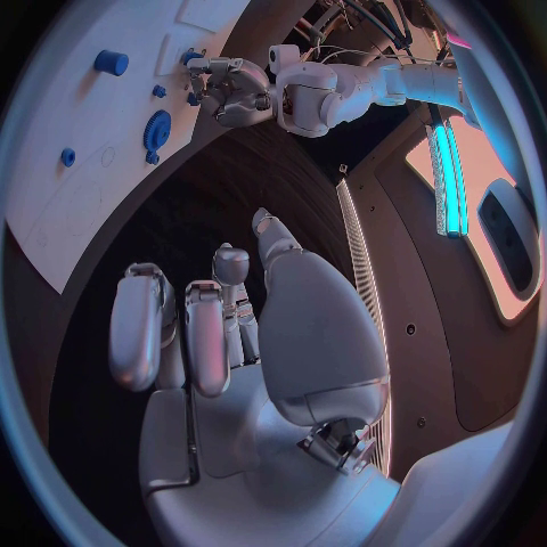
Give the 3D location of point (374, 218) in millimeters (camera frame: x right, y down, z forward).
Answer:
(1398, -592, 1718)

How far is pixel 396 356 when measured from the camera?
1017mm

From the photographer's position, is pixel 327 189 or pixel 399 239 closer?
pixel 399 239

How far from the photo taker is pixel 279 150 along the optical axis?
1.712m

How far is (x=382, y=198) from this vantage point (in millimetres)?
1672

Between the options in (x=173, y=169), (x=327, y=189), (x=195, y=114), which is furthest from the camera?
(x=327, y=189)

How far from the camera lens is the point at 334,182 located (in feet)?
8.823

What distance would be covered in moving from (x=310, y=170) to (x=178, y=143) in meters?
2.289

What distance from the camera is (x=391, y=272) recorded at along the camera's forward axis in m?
1.326

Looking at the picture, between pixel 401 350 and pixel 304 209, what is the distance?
1.440 metres

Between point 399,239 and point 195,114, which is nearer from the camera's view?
point 195,114

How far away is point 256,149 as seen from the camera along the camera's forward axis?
137.4 cm

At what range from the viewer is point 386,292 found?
1.309 metres

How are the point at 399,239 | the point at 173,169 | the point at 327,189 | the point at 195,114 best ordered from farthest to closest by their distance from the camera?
the point at 327,189
the point at 399,239
the point at 173,169
the point at 195,114

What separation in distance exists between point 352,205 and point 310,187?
0.860 meters

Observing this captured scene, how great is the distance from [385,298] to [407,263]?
36.6cm

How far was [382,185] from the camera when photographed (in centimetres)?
171.8

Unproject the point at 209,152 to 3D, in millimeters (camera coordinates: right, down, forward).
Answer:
(-432, -699, 925)

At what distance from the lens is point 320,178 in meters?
2.293

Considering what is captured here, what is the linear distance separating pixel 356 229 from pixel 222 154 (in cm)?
186.9

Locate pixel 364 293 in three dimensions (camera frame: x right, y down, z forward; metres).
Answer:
(1.066, 0.178, 1.533)

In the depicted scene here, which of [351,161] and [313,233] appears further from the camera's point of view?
[351,161]

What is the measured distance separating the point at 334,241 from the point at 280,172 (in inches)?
34.05
